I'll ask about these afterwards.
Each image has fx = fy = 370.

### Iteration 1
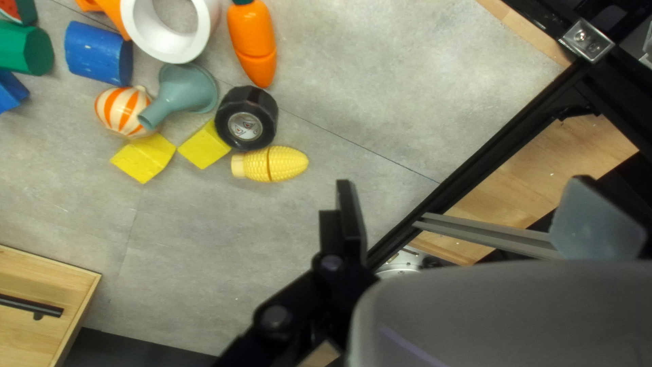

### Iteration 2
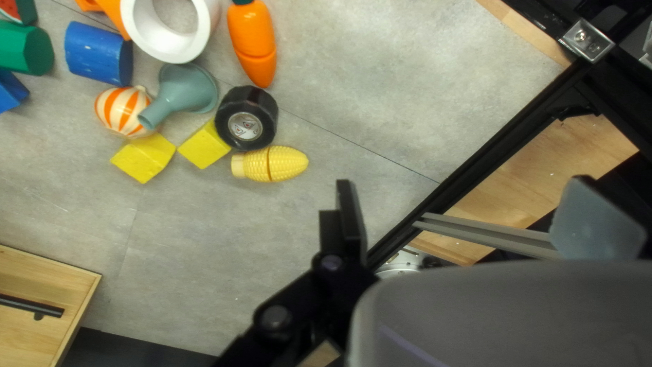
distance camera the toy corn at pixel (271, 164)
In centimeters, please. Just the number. 36
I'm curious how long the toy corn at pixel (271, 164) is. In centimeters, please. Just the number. 8
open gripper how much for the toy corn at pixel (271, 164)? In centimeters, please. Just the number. 4
